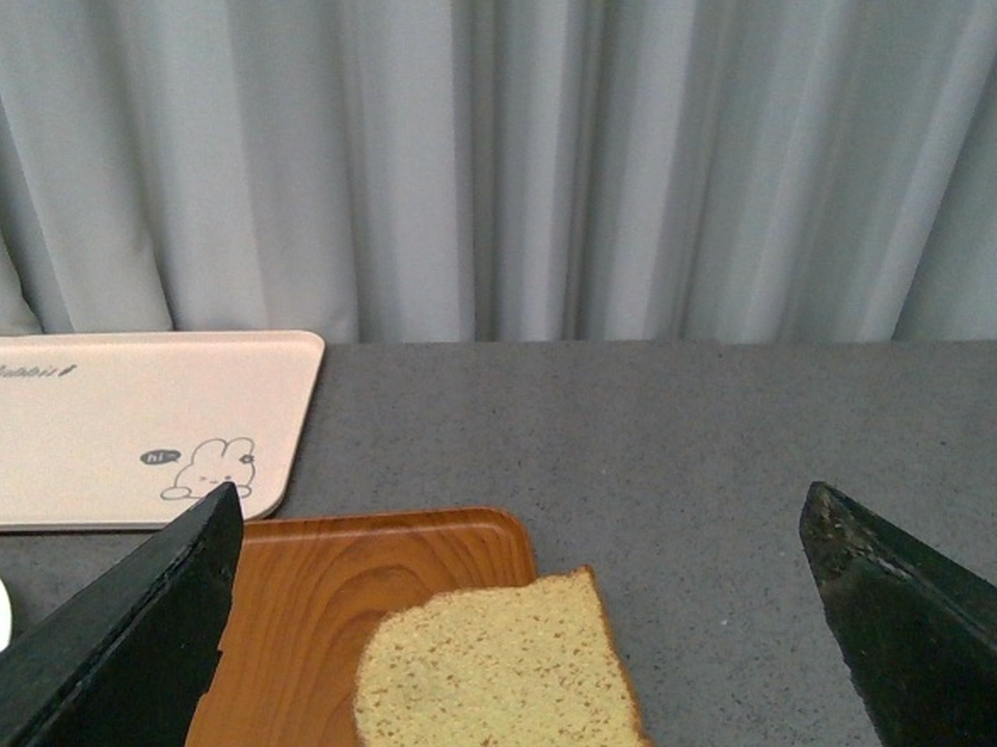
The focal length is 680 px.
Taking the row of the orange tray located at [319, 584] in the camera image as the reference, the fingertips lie above it.
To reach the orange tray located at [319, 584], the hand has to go left.
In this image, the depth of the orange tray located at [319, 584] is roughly 43.5 centimetres.
